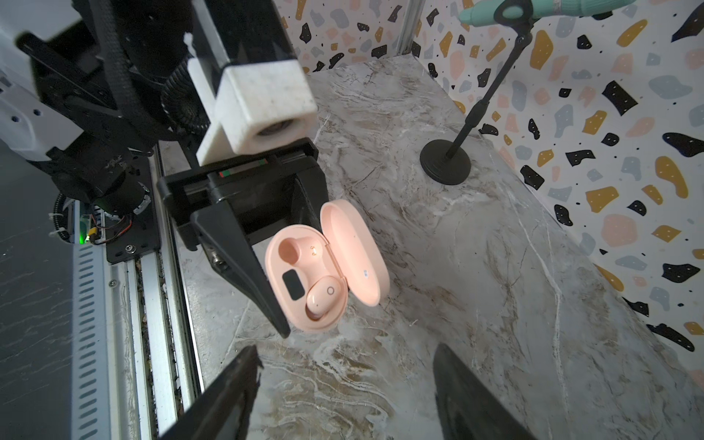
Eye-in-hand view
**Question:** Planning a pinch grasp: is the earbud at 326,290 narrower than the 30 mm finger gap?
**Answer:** yes

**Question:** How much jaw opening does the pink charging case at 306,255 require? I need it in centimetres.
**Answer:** about 6.0 cm

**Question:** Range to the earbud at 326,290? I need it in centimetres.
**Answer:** about 13.7 cm

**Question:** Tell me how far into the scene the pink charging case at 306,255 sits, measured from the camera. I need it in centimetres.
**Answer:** about 15.0 cm

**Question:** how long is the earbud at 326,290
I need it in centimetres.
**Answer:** about 2.4 cm

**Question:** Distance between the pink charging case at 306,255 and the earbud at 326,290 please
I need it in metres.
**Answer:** about 0.025 m

